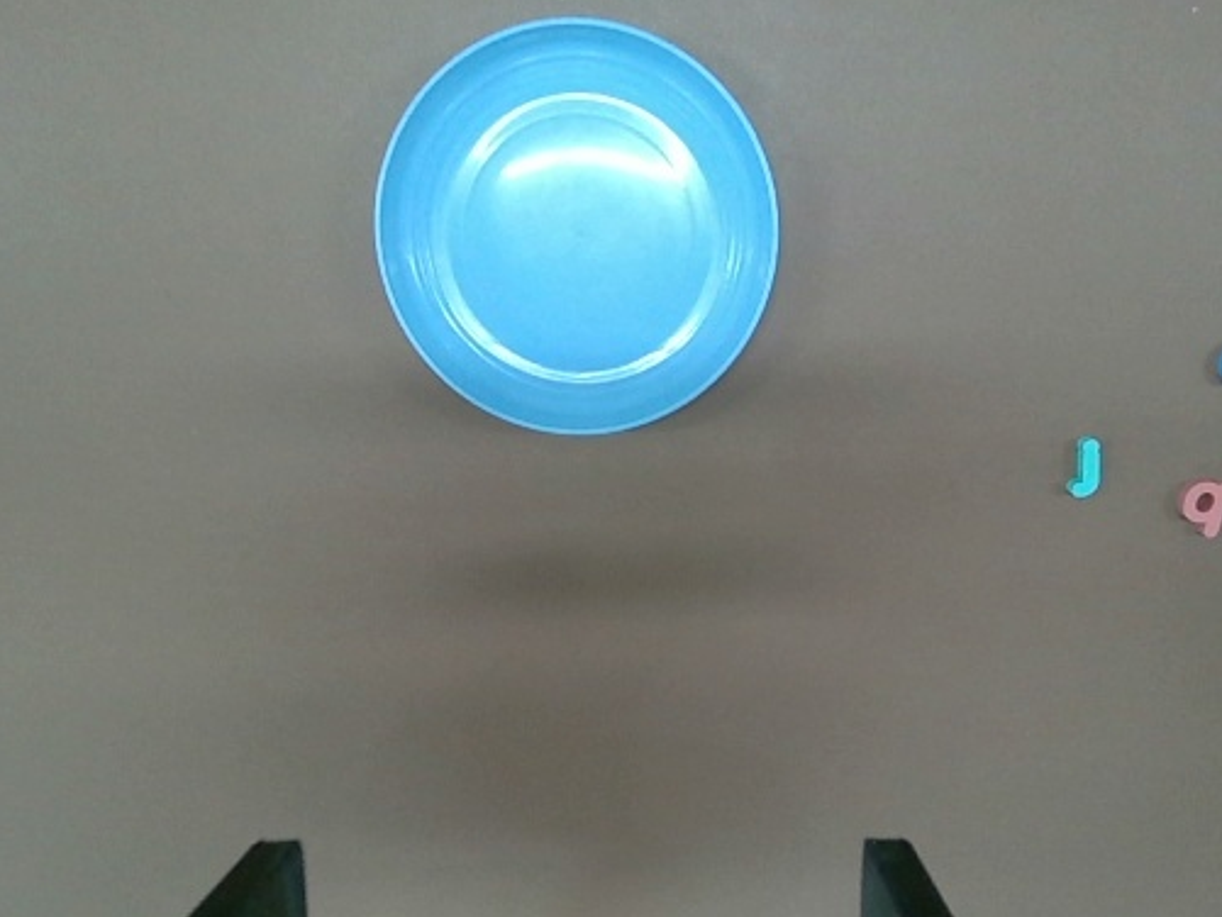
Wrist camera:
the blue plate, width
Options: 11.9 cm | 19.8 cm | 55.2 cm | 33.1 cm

19.8 cm

